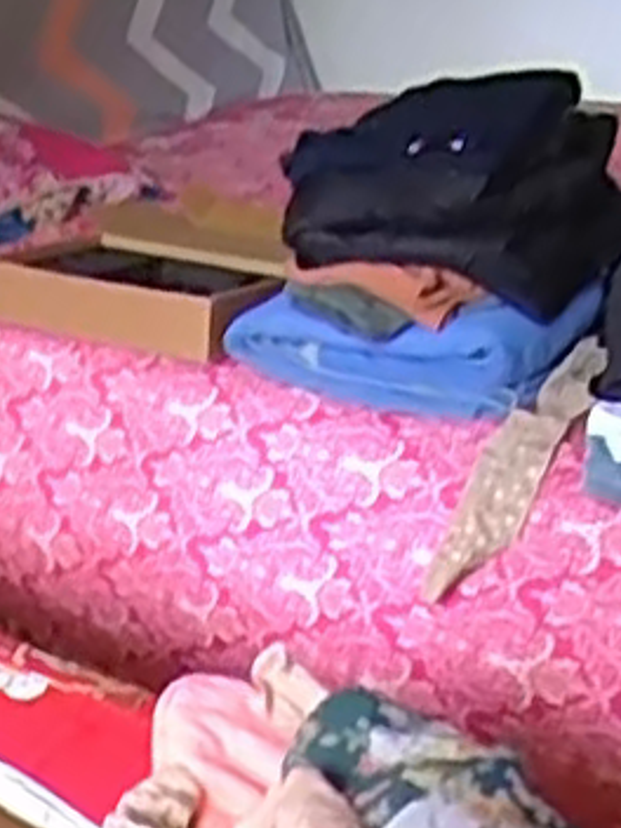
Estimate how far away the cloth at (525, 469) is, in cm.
140.1
